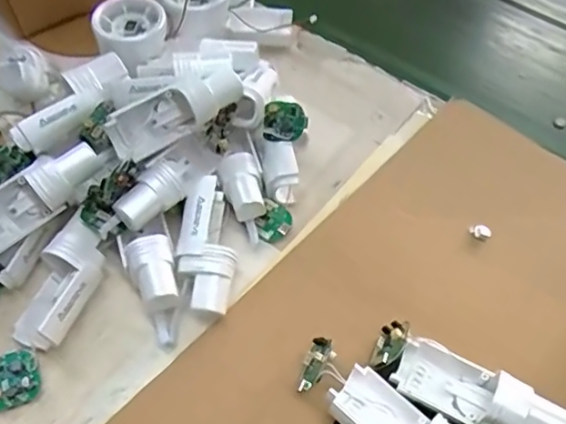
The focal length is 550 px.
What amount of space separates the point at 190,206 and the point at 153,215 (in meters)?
0.025

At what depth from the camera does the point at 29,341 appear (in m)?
0.342

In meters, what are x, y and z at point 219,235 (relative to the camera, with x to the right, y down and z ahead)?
(-0.045, 0.016, 0.393)

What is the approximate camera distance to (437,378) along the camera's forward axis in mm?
329

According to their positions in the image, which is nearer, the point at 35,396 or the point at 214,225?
the point at 35,396

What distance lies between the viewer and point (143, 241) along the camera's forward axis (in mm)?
350

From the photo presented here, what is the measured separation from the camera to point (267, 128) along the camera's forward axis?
410 mm

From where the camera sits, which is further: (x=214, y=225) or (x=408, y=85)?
(x=408, y=85)

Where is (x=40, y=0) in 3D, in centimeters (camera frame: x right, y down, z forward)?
(-22.1, -19.3, 50.6)

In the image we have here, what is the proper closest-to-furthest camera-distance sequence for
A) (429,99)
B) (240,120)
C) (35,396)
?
1. (35,396)
2. (240,120)
3. (429,99)

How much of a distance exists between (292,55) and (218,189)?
0.177 m

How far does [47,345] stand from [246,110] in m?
0.217

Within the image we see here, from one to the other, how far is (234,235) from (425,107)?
0.205 meters

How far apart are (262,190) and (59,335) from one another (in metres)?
0.165

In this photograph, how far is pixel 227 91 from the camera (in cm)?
37.2

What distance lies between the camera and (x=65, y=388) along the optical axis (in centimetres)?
33.8

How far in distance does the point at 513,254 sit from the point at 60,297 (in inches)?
12.02

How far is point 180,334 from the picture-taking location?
1.160 ft

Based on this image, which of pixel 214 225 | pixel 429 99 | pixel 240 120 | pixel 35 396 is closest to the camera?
pixel 35 396

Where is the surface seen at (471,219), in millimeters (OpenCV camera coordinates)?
(137, 6, 403)

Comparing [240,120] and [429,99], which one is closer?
[240,120]

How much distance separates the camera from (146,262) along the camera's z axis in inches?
13.53

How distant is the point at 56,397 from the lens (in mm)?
334
